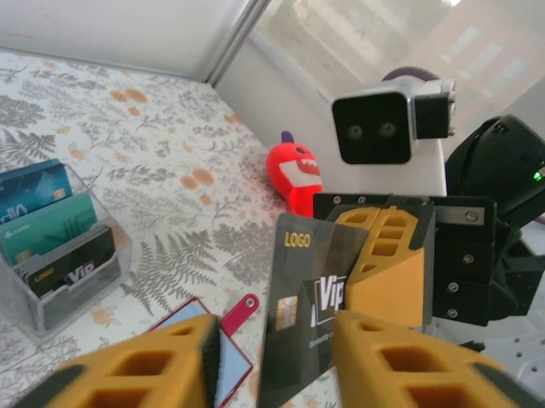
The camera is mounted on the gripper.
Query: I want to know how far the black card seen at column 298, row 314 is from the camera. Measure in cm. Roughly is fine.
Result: 10 centimetres
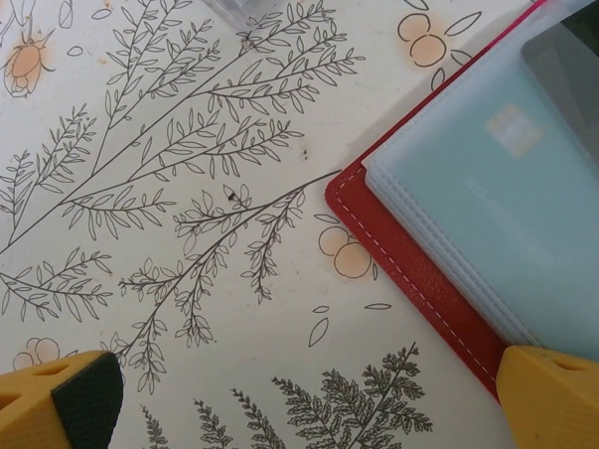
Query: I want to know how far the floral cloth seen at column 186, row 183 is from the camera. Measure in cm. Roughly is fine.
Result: 12 centimetres
